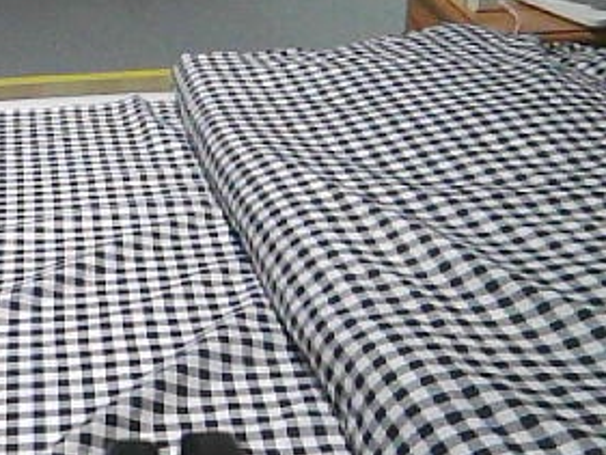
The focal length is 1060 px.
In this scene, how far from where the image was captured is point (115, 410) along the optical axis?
833mm

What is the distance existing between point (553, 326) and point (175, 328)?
32.6 cm

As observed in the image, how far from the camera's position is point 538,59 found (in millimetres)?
1351

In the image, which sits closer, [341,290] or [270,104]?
[341,290]

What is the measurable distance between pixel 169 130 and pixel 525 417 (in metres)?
0.771

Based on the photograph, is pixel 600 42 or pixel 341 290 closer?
pixel 341 290

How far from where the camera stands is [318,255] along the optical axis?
94.3cm

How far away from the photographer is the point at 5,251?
1075 mm

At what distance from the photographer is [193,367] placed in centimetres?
89.3

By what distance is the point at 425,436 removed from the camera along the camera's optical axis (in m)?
0.722

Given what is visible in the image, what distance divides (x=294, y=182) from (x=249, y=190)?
0.052 meters

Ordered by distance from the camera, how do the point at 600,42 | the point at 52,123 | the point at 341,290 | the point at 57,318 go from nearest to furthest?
the point at 341,290
the point at 57,318
the point at 52,123
the point at 600,42

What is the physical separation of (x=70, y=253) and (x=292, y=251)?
25.0 cm

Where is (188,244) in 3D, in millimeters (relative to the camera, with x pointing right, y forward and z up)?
(-117, 1096, -18)

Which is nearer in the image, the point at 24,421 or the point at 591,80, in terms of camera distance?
the point at 24,421

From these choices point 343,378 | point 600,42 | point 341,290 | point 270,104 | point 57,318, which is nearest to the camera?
point 343,378

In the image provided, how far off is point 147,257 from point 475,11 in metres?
1.001

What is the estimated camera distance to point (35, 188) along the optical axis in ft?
3.978

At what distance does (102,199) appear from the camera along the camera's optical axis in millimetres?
1186

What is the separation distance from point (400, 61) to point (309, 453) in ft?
2.248

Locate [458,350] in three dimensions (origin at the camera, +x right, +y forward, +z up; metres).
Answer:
(0.113, 0.802, -0.091)

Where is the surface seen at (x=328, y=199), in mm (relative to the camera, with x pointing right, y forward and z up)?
(25, 1024, 26)

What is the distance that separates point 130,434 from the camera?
32.14 inches
